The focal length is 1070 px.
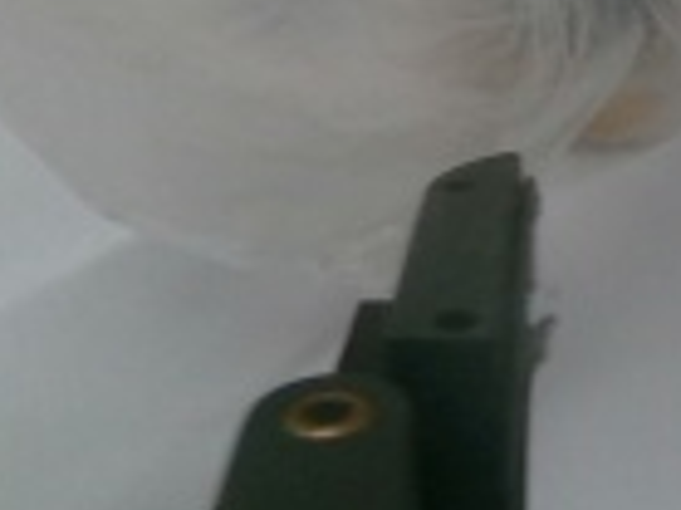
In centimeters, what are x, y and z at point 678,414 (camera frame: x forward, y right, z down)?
(21.4, 7.0, 3.3)

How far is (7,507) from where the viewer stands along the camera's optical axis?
205mm

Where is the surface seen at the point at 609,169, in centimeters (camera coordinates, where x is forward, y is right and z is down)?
(28.0, 7.3, -2.3)

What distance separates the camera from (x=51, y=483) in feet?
0.68

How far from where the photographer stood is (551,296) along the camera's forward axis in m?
0.24

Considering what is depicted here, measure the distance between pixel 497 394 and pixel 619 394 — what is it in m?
0.15

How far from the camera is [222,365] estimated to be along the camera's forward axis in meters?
0.23

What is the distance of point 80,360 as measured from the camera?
0.764ft

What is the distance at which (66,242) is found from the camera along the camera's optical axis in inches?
10.33

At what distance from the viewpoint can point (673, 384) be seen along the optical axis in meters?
0.22

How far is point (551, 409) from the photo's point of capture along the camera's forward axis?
216 mm

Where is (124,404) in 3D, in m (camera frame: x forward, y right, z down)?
(0.223, -0.041, 0.029)

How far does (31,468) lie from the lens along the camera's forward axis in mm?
212
